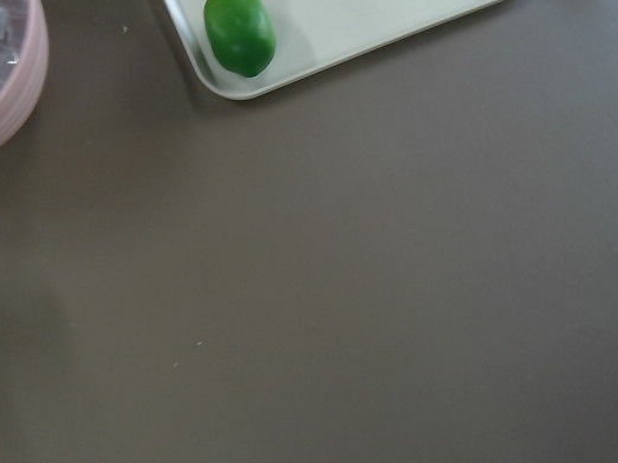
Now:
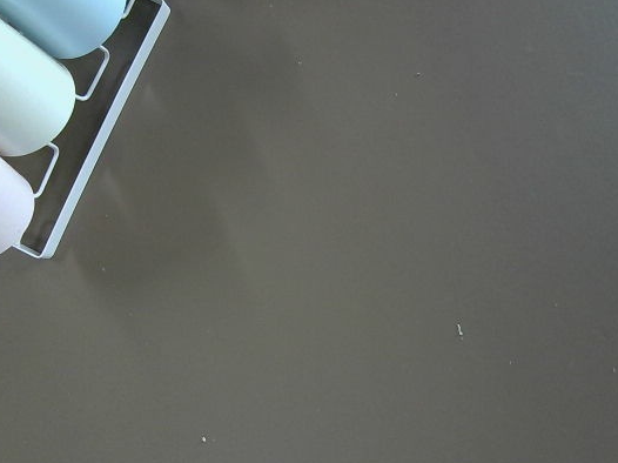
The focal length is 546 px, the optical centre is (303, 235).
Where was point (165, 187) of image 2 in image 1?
out of view
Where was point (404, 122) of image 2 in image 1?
[180, 400]
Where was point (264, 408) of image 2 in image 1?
out of view
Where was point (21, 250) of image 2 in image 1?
out of view
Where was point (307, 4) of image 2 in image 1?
[84, 262]
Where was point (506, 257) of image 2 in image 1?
out of view
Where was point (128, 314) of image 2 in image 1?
out of view
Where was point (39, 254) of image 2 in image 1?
out of view
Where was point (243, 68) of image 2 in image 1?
[8, 330]
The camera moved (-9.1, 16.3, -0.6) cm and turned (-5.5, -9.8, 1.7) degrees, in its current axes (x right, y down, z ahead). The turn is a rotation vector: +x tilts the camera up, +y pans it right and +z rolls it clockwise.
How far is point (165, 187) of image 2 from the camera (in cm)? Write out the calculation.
Same point in image 1: out of view, so can't triangulate
Estimated depth ≈ 42.6 cm
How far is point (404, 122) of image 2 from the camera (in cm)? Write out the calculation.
Same point in image 1: (180, 400)
Lens distortion: small
Without the rotation = (180, 400) rotated by (5.5, 9.8, -1.7) degrees = (281, 343)
Shift in y = 343 − 122 = 221 px
Pixels from centre = 343 − 235 = 108 px
Depth = (focal length × move down − pixels from centre × move ahead) / shift = (546 × 16.3 − 108 × (-0.6)) / 221 = (8899.8 − (-64.8)) / 221 = 8964.6 / 221 = 40.6 cm
